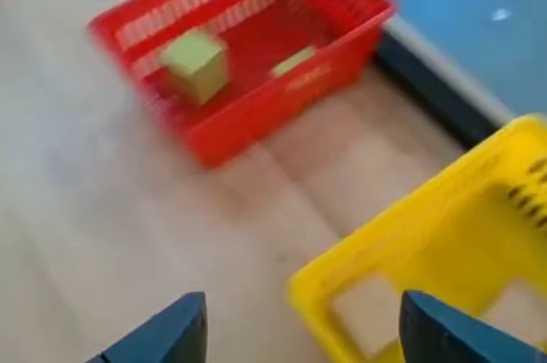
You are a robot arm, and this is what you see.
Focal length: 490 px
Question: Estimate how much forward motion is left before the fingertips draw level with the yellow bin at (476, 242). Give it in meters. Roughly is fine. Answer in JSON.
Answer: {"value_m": 0.16}

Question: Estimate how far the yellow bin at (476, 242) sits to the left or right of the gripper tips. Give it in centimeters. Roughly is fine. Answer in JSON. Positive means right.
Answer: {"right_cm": 11}

